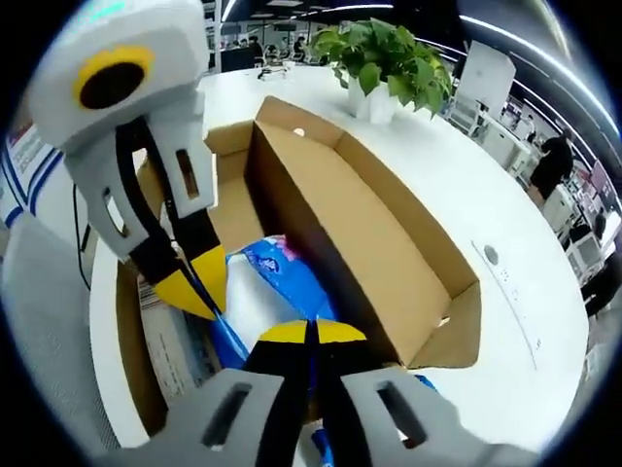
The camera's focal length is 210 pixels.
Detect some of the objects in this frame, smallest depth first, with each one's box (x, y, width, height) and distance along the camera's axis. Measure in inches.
- cardboard box: [206, 97, 275, 271], 5.6 in
- white chair: [447, 95, 33, 42], 76.6 in
- white chair: [263, 51, 19, 15], 157.1 in

